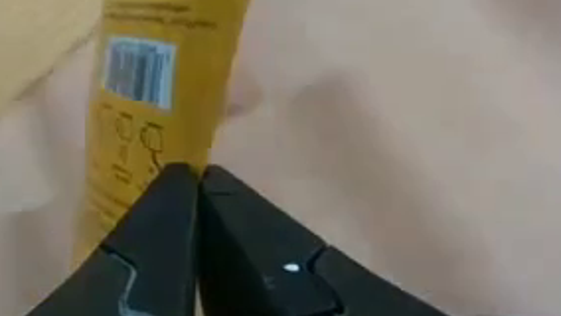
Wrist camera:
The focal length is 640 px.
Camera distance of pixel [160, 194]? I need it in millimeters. 91 millimeters.
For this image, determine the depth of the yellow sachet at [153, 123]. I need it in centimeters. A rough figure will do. 12 centimeters.
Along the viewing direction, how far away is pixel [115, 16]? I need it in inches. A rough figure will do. 5 inches.
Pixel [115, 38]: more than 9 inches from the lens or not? No.
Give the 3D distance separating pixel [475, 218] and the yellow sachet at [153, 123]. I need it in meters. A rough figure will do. 0.08 meters.
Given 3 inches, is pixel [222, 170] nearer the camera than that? No.
